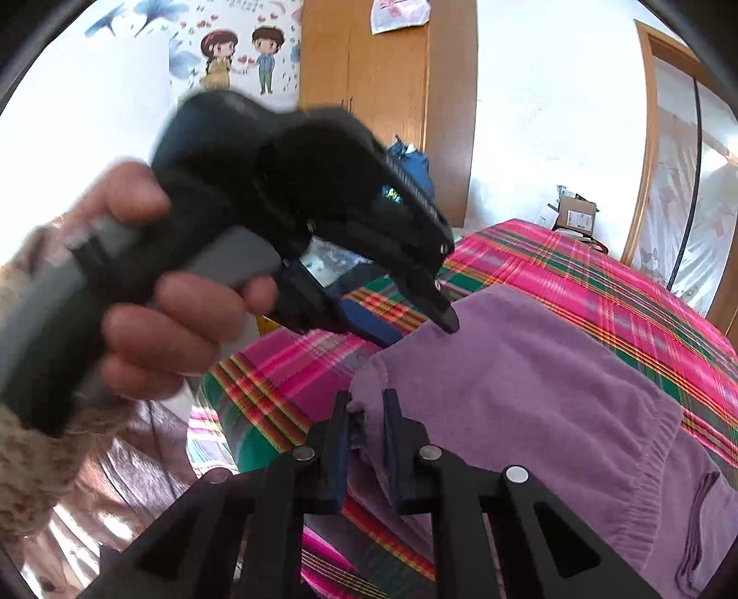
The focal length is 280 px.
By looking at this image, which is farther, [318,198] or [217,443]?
[217,443]

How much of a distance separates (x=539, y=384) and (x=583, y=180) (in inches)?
56.47

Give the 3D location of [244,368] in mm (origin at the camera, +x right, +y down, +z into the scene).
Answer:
(-94, 34, 202)

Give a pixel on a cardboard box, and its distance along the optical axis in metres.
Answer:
(576, 214), 0.965 metres

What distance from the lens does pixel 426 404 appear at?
153 millimetres

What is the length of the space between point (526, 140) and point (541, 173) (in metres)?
0.191

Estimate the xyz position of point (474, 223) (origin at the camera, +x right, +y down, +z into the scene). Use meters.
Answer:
(0.627, -0.582, 1.490)

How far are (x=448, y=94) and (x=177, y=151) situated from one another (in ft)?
4.319

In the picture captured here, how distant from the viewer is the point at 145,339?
5.6 centimetres

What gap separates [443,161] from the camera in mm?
1101

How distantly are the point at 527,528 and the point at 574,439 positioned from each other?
11.5 cm

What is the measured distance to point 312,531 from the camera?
12.7 cm

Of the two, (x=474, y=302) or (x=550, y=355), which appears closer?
(x=550, y=355)

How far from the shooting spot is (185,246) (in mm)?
70

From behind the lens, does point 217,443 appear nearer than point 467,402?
No

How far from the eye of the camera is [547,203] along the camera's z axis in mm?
1136

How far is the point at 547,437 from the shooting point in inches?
4.92

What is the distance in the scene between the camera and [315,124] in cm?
7.5
